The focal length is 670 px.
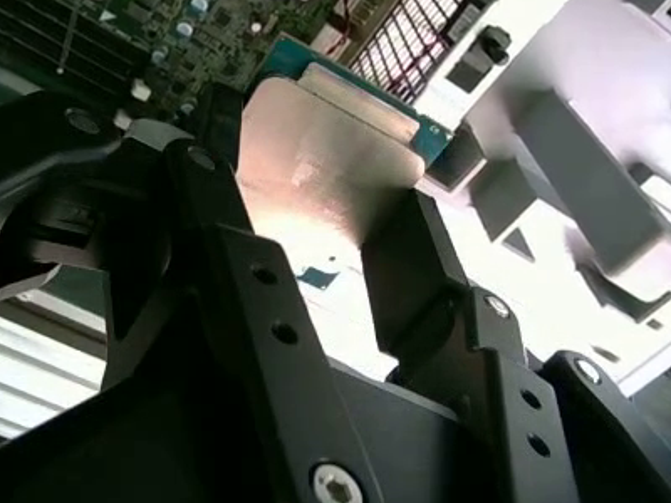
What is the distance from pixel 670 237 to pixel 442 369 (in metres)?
0.195

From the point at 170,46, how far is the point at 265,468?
302 mm

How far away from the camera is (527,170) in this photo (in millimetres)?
407

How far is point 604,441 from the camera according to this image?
0.106 metres

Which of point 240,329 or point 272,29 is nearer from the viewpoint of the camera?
point 240,329

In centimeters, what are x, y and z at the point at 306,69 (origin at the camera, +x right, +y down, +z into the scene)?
(-0.6, -3.7, 13.2)

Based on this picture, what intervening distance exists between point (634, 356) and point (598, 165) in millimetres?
257

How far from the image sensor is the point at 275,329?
8.0 cm

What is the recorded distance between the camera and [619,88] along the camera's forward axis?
383 mm

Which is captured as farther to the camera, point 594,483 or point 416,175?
point 416,175

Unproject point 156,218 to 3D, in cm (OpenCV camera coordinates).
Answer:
(-2.8, -0.5, 10.2)

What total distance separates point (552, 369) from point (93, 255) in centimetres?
7.8

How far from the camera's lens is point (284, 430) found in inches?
2.63

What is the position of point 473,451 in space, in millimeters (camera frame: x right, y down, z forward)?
(18, 26, 90)

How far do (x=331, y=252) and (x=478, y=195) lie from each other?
276 mm

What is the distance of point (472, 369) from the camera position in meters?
0.103

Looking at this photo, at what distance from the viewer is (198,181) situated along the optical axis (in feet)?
0.331

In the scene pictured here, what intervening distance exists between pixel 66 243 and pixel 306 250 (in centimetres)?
6.7

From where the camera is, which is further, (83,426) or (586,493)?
(586,493)

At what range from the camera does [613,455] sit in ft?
0.341

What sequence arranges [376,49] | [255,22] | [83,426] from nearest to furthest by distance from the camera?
[83,426] < [376,49] < [255,22]

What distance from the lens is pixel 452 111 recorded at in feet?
0.656

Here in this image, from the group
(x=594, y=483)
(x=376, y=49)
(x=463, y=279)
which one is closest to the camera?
(x=594, y=483)
